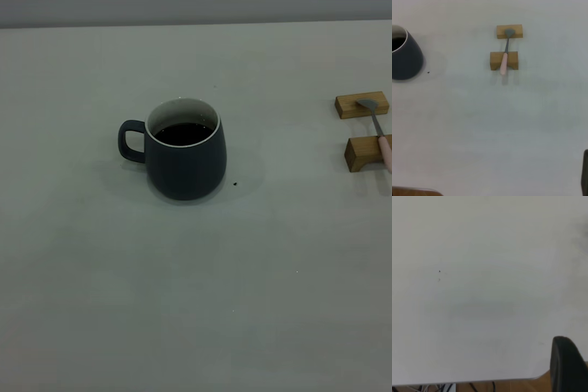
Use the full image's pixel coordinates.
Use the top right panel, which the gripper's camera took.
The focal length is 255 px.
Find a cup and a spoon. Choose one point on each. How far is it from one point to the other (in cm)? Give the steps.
Cup: at (401, 55), depth ≈ 49.2 cm
Spoon: at (505, 58), depth ≈ 52.9 cm
Difference in the image plane ≈ 19.6 cm
Depth difference = 52.9 − 49.2 = 3.7 cm
Total distance = √(difference in the image plane² + depth difference²) = √(19.6² + 3.7²) = 19.9 cm
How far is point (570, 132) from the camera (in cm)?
48.8
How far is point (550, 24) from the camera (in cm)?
61.3
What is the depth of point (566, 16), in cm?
62.5
